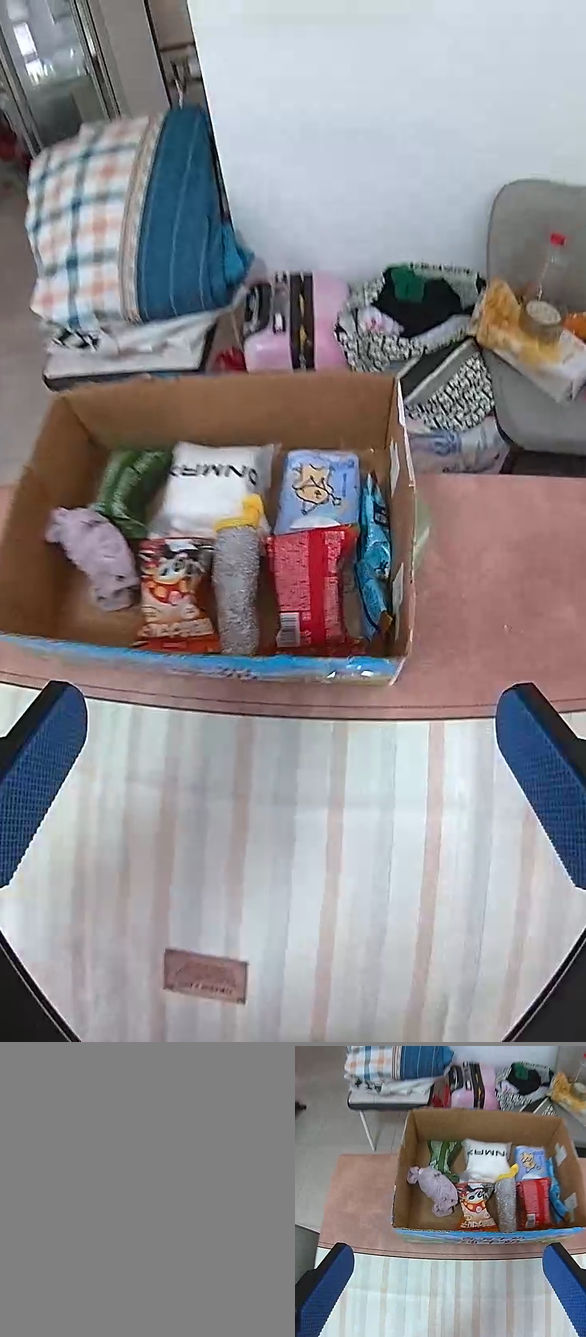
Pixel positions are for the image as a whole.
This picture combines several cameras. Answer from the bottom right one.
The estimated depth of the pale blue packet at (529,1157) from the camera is 47.6 centimetres.
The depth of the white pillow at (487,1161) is 45.3 centimetres.
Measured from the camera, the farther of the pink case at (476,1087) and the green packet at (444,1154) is the pink case.
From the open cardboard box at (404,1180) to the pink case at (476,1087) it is 71.2 centimetres.
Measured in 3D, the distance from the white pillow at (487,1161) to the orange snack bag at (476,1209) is 9.8 centimetres.
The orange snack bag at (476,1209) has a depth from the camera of 43.5 centimetres.
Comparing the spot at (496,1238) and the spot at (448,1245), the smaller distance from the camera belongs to the spot at (496,1238).
